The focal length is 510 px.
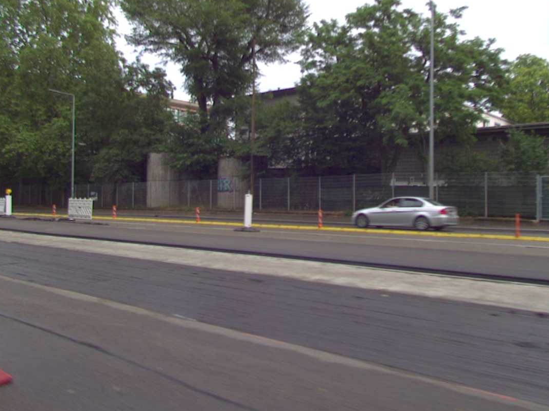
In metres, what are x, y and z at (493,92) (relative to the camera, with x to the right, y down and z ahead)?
(12.31, -6.19, 28.87)

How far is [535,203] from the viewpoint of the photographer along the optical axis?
24.2 meters

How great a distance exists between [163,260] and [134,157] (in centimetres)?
3508

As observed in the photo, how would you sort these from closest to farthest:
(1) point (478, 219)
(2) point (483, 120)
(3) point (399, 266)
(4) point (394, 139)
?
(3) point (399, 266) → (1) point (478, 219) → (2) point (483, 120) → (4) point (394, 139)

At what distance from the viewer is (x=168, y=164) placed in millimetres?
40913

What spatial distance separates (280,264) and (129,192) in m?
43.8

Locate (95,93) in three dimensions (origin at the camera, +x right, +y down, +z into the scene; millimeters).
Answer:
(-17893, -10863, 50644)

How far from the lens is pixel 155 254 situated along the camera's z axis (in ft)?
42.8

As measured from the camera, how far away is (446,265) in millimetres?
9485

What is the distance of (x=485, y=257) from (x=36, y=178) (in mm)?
53388

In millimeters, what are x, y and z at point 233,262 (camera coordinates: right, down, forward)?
(-890, 1211, 11267)

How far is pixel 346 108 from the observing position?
30.6 m

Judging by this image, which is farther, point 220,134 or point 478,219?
point 220,134

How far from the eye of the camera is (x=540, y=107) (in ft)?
196

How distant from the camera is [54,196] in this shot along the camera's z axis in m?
52.6

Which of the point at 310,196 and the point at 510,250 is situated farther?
the point at 310,196

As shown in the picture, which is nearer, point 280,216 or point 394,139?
point 394,139

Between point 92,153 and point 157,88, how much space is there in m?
9.47

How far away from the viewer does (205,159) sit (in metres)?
38.4

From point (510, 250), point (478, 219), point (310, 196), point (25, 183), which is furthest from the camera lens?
point (25, 183)

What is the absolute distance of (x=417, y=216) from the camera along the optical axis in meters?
20.8

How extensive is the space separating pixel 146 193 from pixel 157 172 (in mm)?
2419

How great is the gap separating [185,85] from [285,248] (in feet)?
94.4
